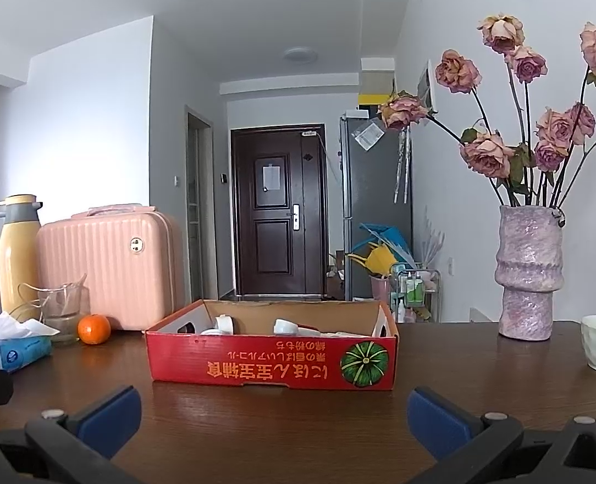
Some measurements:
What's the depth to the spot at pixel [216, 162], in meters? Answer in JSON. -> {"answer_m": 4.568}
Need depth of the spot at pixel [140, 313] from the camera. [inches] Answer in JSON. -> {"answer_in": 28.9}
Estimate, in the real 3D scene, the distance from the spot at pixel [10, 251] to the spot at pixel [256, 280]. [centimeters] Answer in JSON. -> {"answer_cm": 441.2}
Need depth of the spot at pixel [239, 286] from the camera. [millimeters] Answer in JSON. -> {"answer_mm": 5160}
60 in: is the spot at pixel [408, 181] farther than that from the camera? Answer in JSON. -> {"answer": true}
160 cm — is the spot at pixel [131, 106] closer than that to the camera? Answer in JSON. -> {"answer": false}
